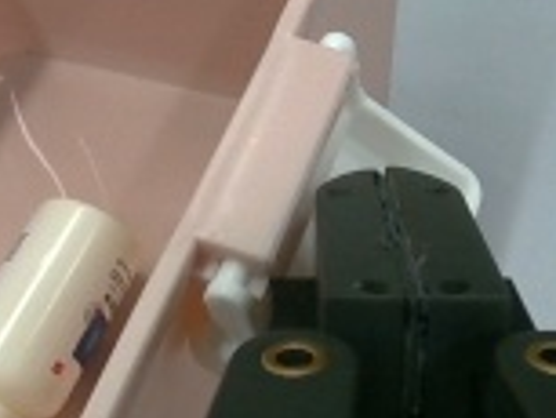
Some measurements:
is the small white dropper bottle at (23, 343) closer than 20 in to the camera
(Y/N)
Y.

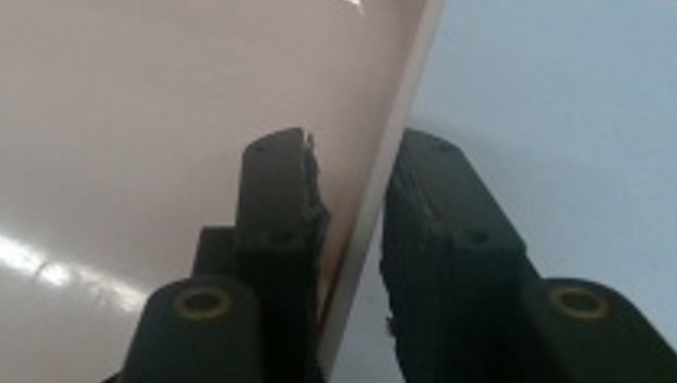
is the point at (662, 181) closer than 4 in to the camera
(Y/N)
N.

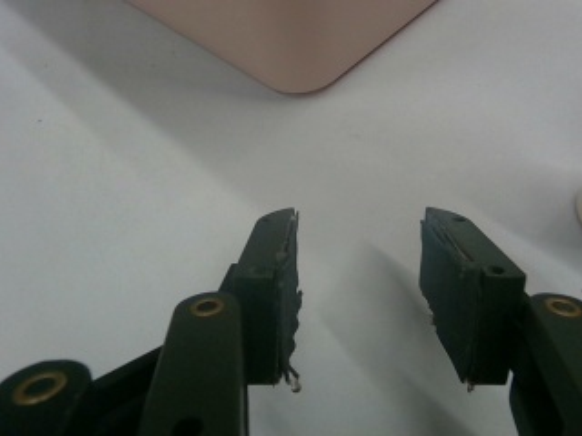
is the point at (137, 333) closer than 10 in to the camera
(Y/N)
Y.

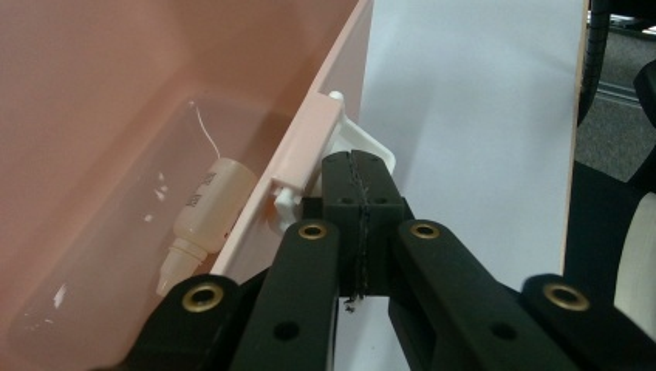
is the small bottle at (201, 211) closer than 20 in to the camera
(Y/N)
Y.

